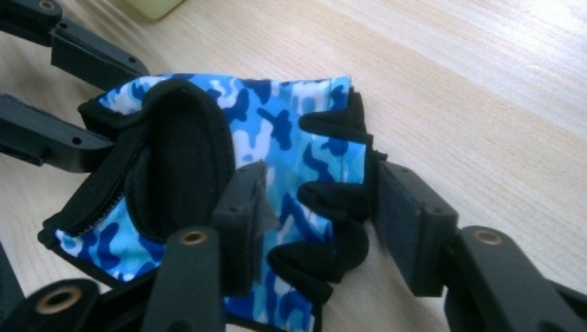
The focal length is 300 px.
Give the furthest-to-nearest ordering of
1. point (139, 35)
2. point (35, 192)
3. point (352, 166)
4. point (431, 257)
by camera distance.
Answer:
point (139, 35) > point (35, 192) > point (352, 166) > point (431, 257)

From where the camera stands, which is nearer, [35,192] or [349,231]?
[349,231]

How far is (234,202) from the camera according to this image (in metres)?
0.071

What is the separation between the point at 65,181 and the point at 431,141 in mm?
167

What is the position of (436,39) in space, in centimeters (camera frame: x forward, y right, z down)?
(13.8, 6.6, -5.8)

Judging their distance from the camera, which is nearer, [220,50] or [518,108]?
[518,108]

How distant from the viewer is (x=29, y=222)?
138mm

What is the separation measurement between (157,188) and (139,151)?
0.016 m

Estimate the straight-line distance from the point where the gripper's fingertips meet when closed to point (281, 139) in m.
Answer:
0.021

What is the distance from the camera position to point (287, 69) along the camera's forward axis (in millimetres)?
146

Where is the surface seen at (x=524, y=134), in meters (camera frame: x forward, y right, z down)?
(0.114, 0.088, -0.012)

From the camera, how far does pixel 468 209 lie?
107 millimetres

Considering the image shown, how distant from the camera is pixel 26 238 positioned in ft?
0.442

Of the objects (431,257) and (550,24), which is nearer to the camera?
(431,257)

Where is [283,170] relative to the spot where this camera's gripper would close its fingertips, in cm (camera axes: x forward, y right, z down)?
(-0.3, -1.2, -0.5)

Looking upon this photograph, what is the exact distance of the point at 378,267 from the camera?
0.104 meters

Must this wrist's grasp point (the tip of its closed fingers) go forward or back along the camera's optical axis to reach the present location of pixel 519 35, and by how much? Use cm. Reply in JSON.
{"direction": "forward", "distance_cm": 1.9}

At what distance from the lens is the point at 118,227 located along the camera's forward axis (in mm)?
108

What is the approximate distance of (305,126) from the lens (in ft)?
0.371

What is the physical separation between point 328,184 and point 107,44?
0.387ft

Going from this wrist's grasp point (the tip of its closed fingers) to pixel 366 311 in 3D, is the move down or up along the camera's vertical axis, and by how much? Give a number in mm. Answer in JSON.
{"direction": "down", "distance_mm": 42}

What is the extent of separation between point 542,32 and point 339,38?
87mm

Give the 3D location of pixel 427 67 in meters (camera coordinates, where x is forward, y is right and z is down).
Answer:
(0.133, 0.060, -0.044)

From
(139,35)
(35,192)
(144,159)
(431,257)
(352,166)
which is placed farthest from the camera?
(139,35)

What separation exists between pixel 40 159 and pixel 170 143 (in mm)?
48

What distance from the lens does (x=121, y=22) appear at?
184mm

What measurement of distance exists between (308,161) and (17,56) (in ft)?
0.682
